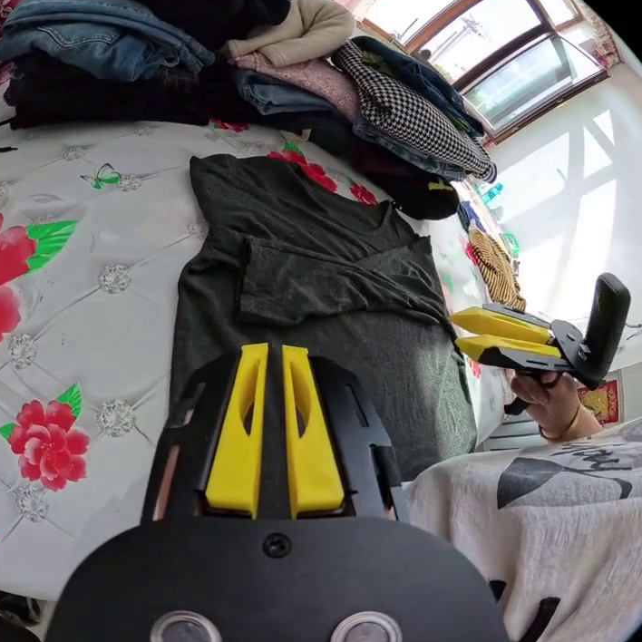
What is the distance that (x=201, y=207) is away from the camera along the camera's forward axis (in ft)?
0.984

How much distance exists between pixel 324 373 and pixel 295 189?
408mm

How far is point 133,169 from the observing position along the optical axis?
26.7cm

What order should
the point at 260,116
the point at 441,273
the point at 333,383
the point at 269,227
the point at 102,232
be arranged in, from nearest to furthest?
the point at 333,383
the point at 102,232
the point at 269,227
the point at 260,116
the point at 441,273

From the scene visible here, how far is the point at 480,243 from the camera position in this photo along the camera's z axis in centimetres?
108.2

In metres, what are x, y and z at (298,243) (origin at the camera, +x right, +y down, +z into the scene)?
(-0.031, -0.117, 0.376)

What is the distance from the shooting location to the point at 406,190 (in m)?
0.649

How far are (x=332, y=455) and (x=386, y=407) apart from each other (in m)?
0.326

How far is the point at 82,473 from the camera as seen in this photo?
0.436 feet

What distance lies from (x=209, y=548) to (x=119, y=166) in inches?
17.13

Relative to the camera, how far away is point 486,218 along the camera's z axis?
1.633 metres

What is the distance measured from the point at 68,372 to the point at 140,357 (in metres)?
0.076

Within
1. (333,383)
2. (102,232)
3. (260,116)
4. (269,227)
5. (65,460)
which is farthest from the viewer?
(260,116)

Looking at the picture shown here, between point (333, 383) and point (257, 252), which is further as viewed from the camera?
point (257, 252)

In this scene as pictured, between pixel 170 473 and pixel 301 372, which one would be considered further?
pixel 301 372

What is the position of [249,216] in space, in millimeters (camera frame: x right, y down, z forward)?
(-92, -144, 324)

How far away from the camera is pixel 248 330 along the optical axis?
28.4 centimetres

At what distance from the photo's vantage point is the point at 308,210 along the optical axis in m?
0.413

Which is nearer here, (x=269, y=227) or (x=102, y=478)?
(x=102, y=478)

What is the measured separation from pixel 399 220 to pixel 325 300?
38.3cm

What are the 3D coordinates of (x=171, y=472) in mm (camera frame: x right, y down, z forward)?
(-41, 42, 55)

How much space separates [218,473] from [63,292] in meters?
0.271

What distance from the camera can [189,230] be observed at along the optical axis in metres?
0.287
